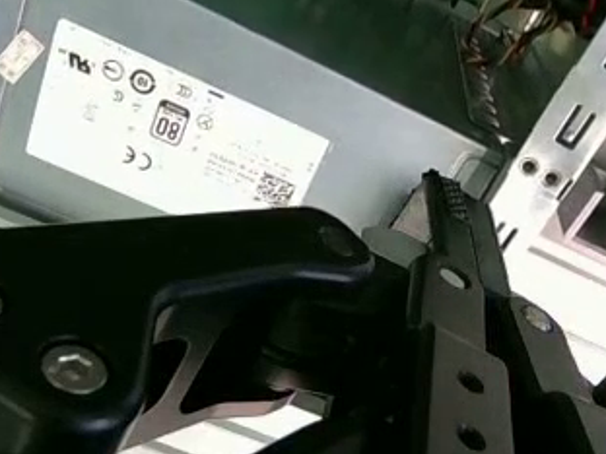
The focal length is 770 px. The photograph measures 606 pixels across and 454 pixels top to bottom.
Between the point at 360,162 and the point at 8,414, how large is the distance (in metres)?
0.156

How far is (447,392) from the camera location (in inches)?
3.52

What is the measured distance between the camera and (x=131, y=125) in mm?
223

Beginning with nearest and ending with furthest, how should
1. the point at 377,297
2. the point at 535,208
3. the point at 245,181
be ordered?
the point at 377,297 < the point at 535,208 < the point at 245,181

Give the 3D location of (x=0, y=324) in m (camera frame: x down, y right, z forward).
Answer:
(0.010, -0.030, 0.080)

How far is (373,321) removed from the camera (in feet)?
0.380

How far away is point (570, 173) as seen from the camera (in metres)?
0.197

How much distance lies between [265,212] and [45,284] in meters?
0.038

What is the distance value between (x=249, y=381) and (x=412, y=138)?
0.119 m

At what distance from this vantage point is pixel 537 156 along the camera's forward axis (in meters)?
0.197

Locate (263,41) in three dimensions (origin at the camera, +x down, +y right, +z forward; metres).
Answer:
(-0.048, -0.010, 0.206)

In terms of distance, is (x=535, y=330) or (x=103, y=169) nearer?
(x=535, y=330)

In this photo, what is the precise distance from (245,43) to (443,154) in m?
0.061

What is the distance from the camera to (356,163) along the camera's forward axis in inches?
8.63

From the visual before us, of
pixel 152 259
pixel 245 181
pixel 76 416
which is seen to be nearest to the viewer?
pixel 76 416

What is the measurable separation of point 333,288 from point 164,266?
2.6cm

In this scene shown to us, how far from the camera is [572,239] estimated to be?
344 mm

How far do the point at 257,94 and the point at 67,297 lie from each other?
13.5 centimetres

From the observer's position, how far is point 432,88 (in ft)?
0.768

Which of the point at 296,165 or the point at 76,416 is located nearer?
the point at 76,416

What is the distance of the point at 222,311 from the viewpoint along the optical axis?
10.1cm

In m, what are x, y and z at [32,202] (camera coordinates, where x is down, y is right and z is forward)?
(-0.007, -0.080, 0.238)

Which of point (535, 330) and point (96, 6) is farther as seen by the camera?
point (96, 6)
